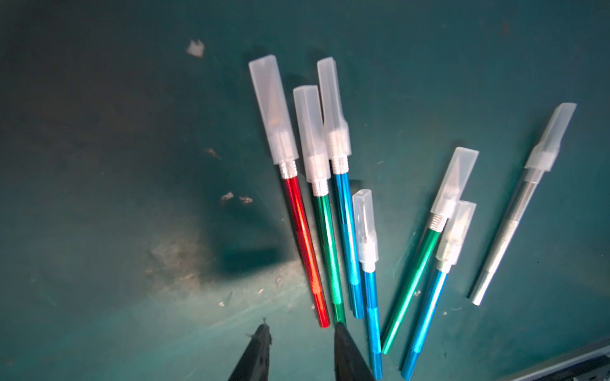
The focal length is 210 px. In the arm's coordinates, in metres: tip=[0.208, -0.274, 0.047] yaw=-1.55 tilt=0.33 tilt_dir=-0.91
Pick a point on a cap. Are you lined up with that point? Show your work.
Cap: pixel (263, 66)
Where the gripper would land: (286, 277)
Error right in the image ≈ -0.009 m
Error up in the image ≈ 0.102 m
Image right, in the arm's axes = (cos(yaw), sin(yaw)) = (cos(-1.55), sin(-1.55)) = (0.021, -1.000)
Image up, in the arm's axes = (-sin(yaw), cos(yaw)) = (1.000, 0.021)
Move = error right * image right + error up * image up = -0.009 * (0.021, -1.000) + 0.102 * (1.000, 0.021) = (0.102, 0.011) m
New position = tip + move = (0.208, -0.274) + (0.102, 0.011) = (0.310, -0.263) m
Distance to move = sqrt(0.102^2 + 0.011^2) = 0.103 m
Lined up (within 0.02 m)? 0.103 >= 0.02, so no
